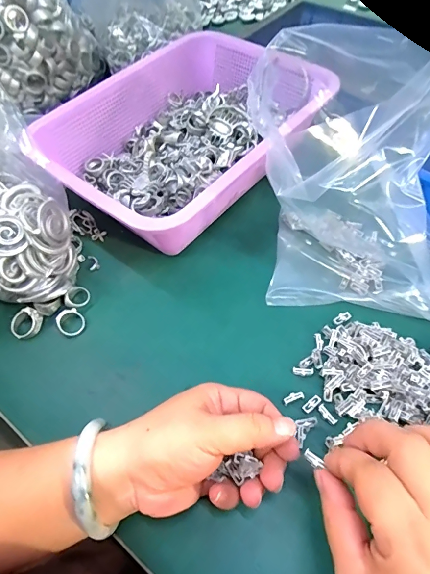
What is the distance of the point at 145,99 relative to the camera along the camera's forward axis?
1.601 feet

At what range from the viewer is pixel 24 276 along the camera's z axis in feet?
1.130

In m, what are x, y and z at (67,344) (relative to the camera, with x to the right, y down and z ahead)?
(-0.133, 0.052, 0.351)

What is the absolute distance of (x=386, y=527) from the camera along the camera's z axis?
0.585 feet

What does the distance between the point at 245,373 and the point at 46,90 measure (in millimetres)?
439

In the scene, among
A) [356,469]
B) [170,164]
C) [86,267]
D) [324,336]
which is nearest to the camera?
[356,469]

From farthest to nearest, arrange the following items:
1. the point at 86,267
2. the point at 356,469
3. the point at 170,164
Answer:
1. the point at 170,164
2. the point at 86,267
3. the point at 356,469

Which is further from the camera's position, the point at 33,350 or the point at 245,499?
the point at 33,350

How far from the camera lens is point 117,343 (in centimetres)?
35.2

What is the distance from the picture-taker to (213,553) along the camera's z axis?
0.255 metres

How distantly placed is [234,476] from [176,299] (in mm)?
172

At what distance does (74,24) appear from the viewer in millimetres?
494

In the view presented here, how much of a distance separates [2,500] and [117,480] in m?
0.068

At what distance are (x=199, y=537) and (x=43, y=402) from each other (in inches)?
6.46

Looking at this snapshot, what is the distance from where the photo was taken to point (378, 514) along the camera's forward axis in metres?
0.182

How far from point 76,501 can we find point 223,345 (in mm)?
170

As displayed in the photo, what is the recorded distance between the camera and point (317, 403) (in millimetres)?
305

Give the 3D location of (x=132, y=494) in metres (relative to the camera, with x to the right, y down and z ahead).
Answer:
(-0.048, 0.122, 0.228)

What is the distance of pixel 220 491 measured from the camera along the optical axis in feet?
0.779

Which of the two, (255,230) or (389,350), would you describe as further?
(255,230)

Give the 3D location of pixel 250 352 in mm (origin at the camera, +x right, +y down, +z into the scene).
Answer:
(32, 58, 340)

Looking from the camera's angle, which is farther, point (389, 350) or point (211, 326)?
point (211, 326)
